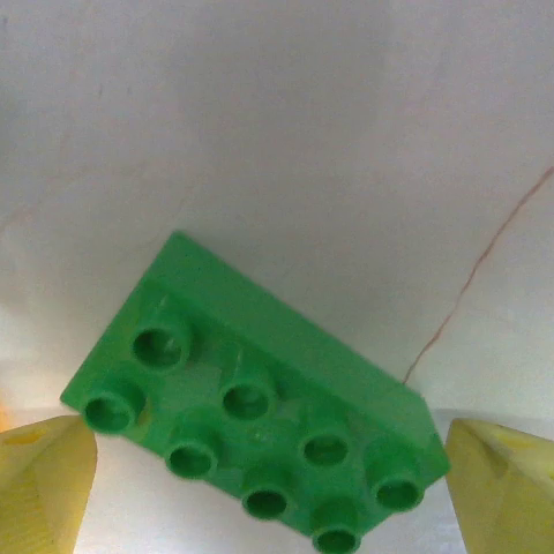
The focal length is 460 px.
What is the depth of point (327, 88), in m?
0.07
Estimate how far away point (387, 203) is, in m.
0.08
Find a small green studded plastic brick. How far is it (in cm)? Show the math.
Pixel: (207, 372)
Opposite edges: (116, 316), (400, 511)
Size in pixels = sqrt((400 - 116)**2 + (511 - 316)**2) = 345 px
Physical size ~ 6.0 cm
Distance = focal length * physical size / size in pixels = 460 * 6.0 / 345 = 8.0 cm
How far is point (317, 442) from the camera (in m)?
0.08
